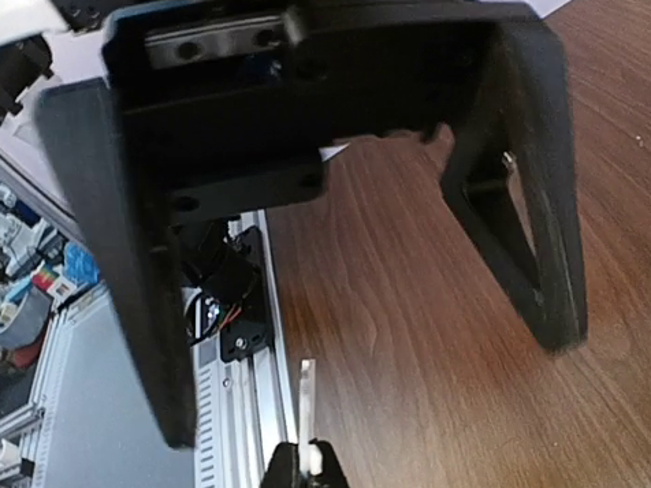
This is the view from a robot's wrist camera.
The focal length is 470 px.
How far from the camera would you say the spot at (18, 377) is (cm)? 231.3cm
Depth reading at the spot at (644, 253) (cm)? 31.1cm
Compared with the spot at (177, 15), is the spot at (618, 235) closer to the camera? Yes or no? No
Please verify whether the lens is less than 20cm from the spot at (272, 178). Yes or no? Yes
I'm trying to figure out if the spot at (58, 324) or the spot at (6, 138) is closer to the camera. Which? The spot at (6, 138)
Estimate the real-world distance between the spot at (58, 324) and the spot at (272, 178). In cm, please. 91.3cm
